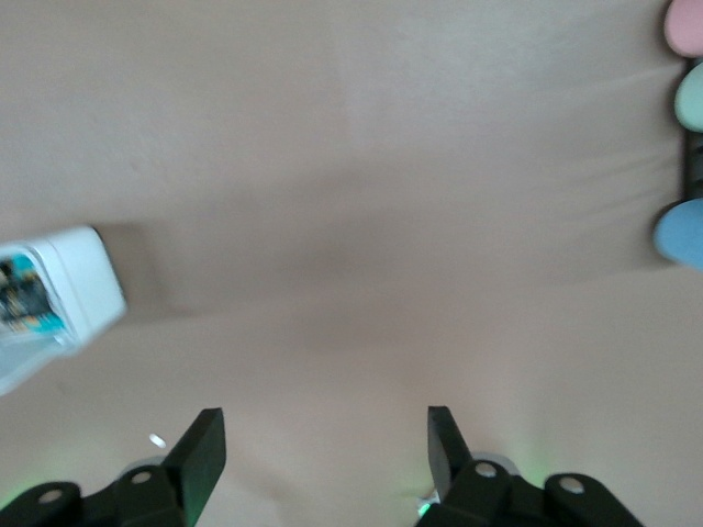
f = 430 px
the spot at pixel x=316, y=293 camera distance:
62 centimetres.
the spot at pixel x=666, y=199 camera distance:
52 centimetres.
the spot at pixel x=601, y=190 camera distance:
53 centimetres.
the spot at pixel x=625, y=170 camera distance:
52 centimetres.
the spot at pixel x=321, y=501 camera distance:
77 centimetres.
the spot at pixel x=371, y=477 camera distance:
73 centimetres.
